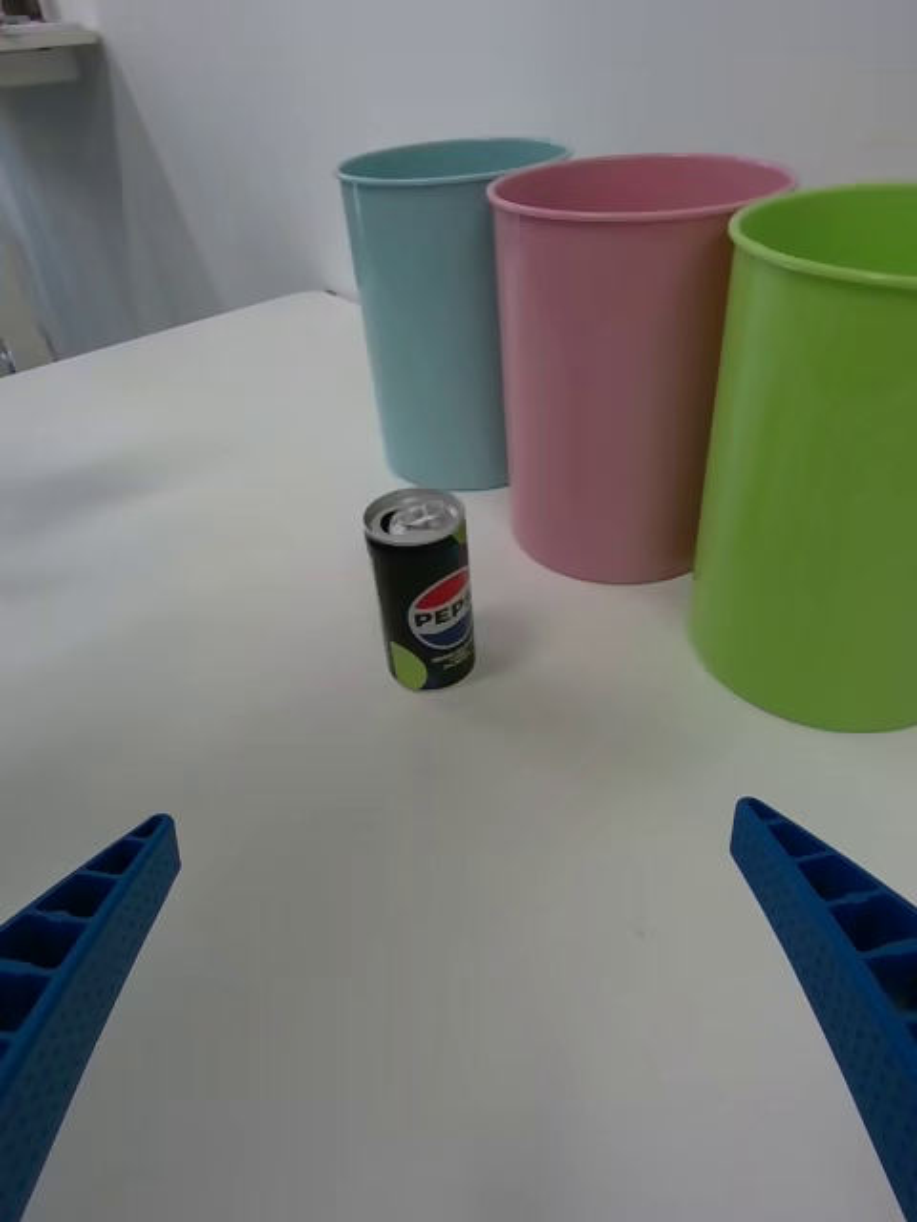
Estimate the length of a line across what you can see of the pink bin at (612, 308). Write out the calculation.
True size ≈ 26.5 cm
Edges: (641, 157), (641, 581)
Size in pixels = 581 - 157 = 424 px
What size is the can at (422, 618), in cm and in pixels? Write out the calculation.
True size ≈ 10.9 cm
Edges: (411, 490), (429, 688)
Size in pixels = √((429 - 411)² + (688 - 490)²) = 199 px
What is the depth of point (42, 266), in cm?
240.8
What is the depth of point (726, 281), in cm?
36.7
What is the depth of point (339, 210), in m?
0.937
